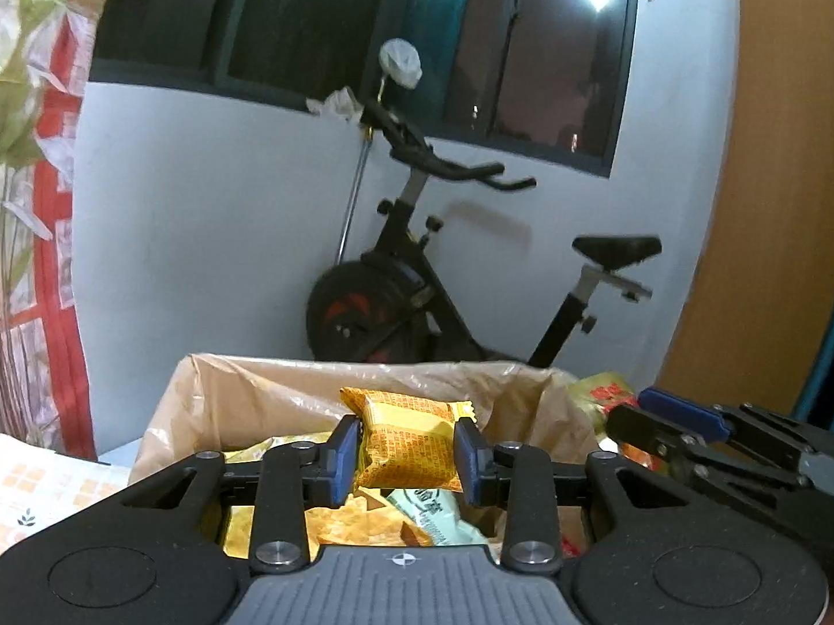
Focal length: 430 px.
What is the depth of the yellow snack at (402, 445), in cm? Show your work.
Actual size ≈ 3.3 cm
Edges: (398, 488), (408, 396)
Apparent size = √((408 - 398)² + (488 - 396)²) = 93 px
Distance from the camera = focal length · actual size / apparent size = 430 · 3.3 / 93 = 15.3 cm
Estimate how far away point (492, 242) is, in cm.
144.8
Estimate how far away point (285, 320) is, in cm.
153.1
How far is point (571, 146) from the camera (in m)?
1.325
